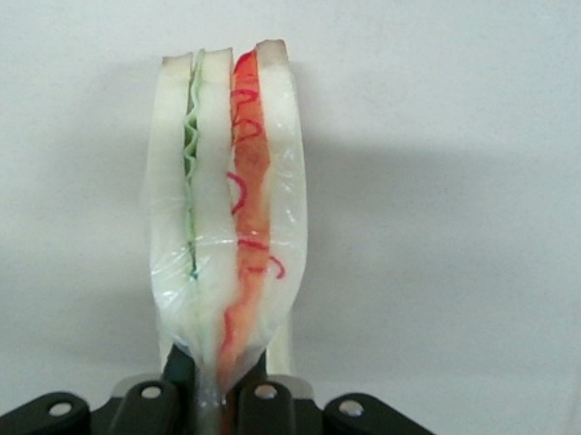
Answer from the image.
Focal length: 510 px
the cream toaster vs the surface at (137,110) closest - not found
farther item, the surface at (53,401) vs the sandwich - the sandwich
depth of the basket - not in frame
